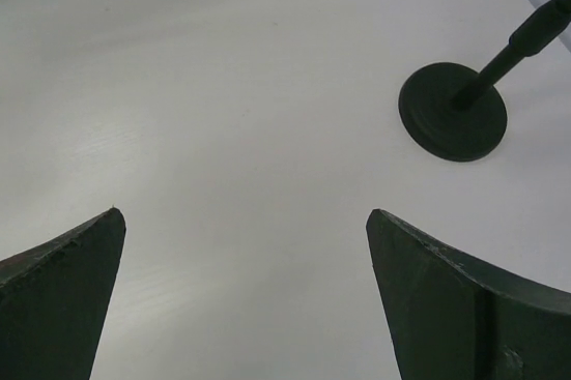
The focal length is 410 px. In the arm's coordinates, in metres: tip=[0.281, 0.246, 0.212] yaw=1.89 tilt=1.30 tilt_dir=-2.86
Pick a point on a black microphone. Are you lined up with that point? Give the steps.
Black microphone: pixel (451, 106)
Spot straight below the gripper: (218, 290)
Offset right in the picture: about 0.221 m
Offset up in the picture: about 0.175 m
Picture right, in the arm's axes = (cos(yaw), sin(yaw)) = (cos(1.89), sin(1.89)) = (-0.314, 0.949)
Picture up, in the arm's axes = (-sin(yaw), cos(yaw)) = (-0.949, -0.314)
Move = offset right * picture right + offset up * picture up = 0.221 * (-0.314, 0.949) + 0.175 * (-0.949, -0.314) = (-0.235, 0.155) m
New position = tip + move = (0.281, 0.246) + (-0.235, 0.155) = (0.046, 0.401) m
Length of the move = sqrt((-0.235)^2 + 0.155^2) = 0.282 m
Lined up (within 0.02 m)? 0.282 >= 0.02, so no
